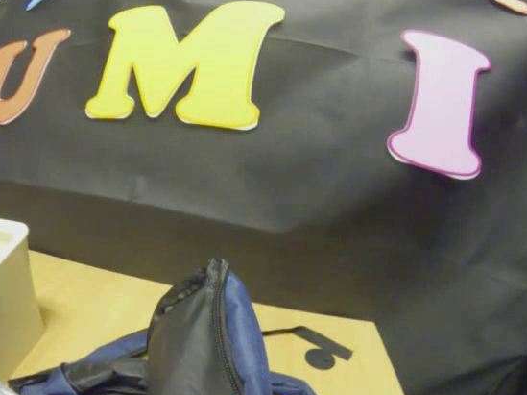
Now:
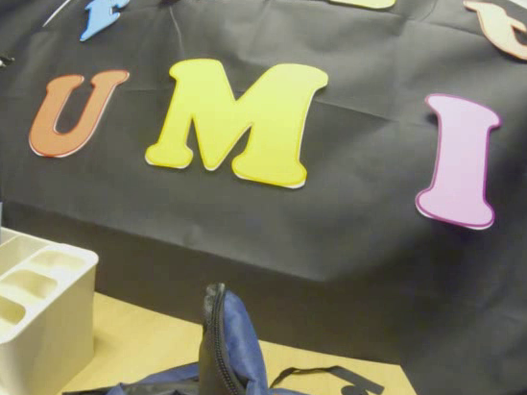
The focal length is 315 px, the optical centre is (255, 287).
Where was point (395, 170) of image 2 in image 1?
[364, 109]
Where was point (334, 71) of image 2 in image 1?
[293, 7]
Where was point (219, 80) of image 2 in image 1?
[161, 24]
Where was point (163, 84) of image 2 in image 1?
[103, 35]
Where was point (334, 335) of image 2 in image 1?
[297, 292]
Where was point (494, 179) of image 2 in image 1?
[482, 125]
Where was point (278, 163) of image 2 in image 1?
[227, 104]
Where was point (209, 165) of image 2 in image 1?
[151, 112]
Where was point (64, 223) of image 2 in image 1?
[12, 189]
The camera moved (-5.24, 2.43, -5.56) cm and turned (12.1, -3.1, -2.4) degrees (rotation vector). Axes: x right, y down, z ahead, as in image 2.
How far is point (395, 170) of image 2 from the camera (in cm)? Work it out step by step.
Same point in image 1: (364, 109)
Lens distortion: too large to triangulate
Estimated depth ≈ 49.2 cm
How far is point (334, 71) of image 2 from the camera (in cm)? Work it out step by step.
Same point in image 1: (293, 7)
Lens distortion: too large to triangulate
Estimated depth ≈ 48.3 cm
